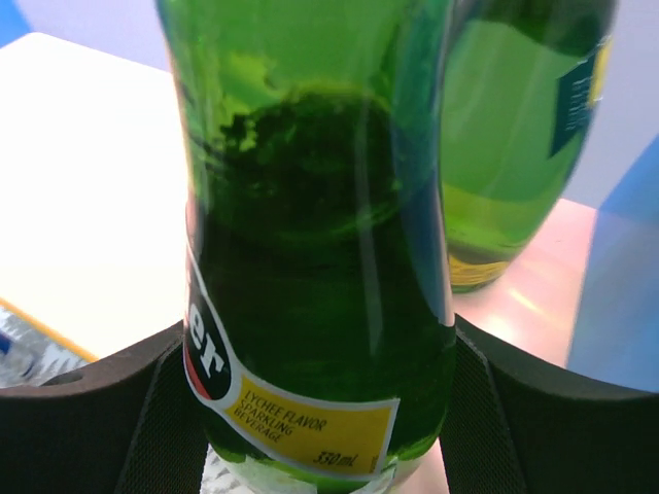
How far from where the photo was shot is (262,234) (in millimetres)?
67

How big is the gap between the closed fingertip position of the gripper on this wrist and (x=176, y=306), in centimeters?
9.5

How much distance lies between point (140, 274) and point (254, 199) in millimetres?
177

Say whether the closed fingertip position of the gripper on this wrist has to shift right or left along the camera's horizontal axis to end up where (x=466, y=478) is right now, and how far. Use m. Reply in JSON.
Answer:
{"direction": "right", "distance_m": 0.034}

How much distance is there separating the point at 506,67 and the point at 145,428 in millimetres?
135

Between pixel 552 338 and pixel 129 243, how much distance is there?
22.8 centimetres

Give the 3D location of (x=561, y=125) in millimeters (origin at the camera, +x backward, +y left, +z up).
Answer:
(-132, -77, 42)

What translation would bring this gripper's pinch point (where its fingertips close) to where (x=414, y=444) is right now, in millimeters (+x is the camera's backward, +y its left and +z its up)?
(63, -19, -22)

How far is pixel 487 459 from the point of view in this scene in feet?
0.28

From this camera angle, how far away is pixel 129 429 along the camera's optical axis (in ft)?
0.23

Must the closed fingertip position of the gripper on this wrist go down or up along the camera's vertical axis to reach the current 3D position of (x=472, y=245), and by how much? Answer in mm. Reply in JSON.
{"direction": "up", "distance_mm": 22}

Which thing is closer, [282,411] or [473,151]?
[282,411]

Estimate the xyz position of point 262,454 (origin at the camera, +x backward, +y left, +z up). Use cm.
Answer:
(-8.0, 1.3, -4.0)

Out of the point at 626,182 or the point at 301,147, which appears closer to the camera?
the point at 301,147

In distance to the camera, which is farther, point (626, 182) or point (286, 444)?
point (626, 182)

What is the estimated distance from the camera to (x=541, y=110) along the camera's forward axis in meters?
0.13

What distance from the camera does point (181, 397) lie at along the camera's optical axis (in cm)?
9.6

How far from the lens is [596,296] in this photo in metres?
0.18

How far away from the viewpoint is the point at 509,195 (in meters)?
0.15

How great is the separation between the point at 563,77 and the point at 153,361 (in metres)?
0.14

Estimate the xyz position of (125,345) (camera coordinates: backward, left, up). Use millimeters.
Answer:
(-194, 99, -45)

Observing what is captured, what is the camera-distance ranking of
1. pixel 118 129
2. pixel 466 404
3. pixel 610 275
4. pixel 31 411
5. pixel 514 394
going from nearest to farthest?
pixel 31 411 → pixel 514 394 → pixel 466 404 → pixel 610 275 → pixel 118 129

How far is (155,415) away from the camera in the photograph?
0.268 ft

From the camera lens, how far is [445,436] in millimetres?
113

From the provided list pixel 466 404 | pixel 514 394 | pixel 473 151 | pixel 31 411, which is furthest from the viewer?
pixel 473 151

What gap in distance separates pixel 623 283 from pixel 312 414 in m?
0.15

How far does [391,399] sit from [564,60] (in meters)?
0.11
